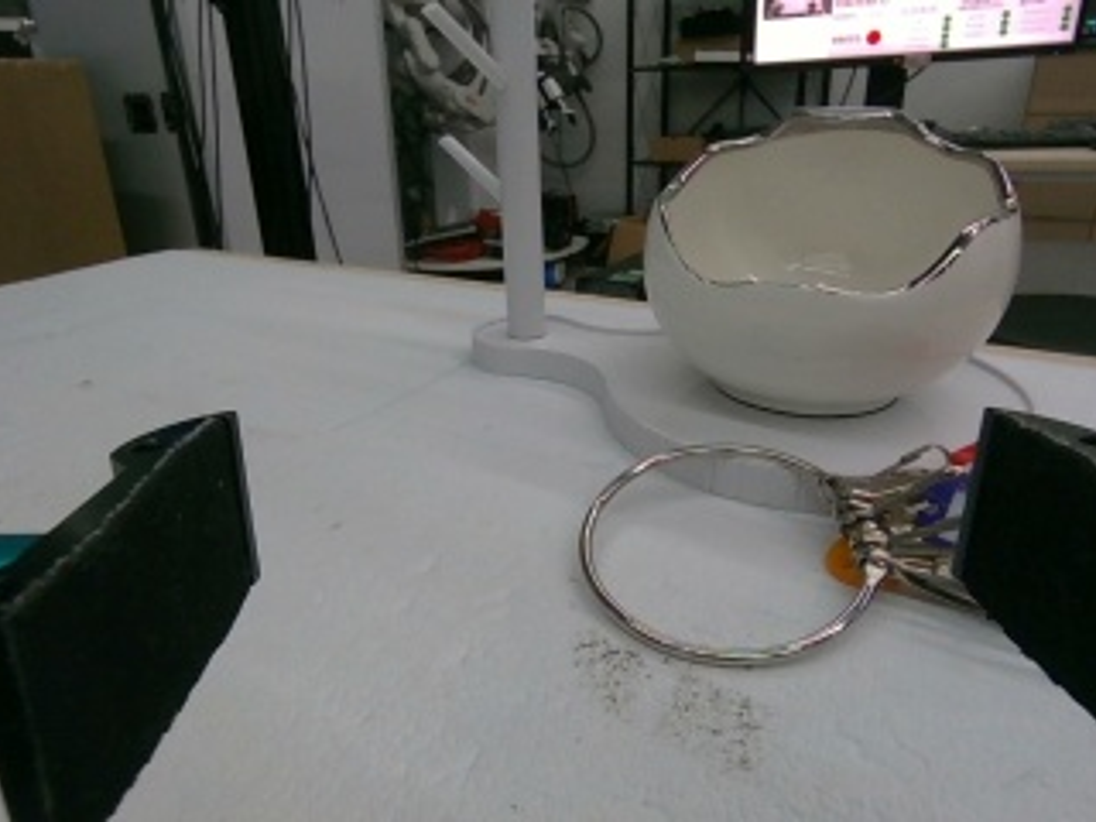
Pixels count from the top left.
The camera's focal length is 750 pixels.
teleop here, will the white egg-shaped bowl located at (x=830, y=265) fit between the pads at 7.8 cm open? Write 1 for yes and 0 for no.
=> 0
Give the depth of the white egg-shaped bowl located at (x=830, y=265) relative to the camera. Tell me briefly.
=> Depth: 32.9 cm.
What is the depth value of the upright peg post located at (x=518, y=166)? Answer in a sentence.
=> I'd estimate 35.0 cm.
